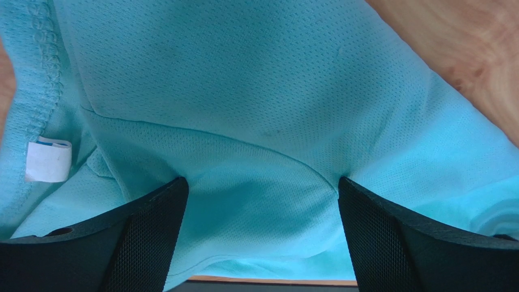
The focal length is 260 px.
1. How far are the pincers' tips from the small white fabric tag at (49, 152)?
From the fingertips, the distance to the small white fabric tag at (49, 152) comes to 10.0 cm.
